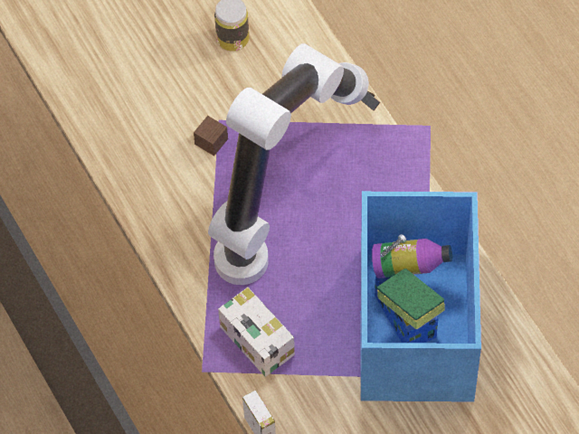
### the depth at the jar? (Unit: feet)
Looks like 14.1 ft.

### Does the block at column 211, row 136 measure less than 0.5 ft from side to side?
Yep

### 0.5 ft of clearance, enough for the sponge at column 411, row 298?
Yep

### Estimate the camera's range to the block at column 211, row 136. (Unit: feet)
The block at column 211, row 136 sits about 13.9 ft away.

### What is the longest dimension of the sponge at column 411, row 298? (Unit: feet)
0.3 ft end to end.

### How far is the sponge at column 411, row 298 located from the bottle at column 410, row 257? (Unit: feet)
Around 0.3 ft.

